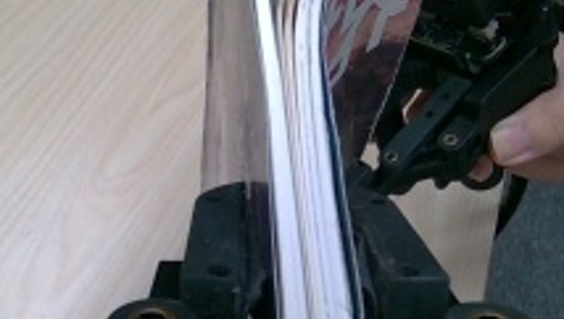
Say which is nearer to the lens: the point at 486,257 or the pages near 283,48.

That would be the pages near 283,48.

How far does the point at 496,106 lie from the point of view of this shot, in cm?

Somewhere near 22.4 cm.

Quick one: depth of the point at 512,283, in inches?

I'd say 45.6 in.

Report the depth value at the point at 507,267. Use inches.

About 46.4 in from the camera.

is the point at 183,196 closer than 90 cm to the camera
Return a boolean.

true

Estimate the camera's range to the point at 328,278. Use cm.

I'd say 6.8 cm.

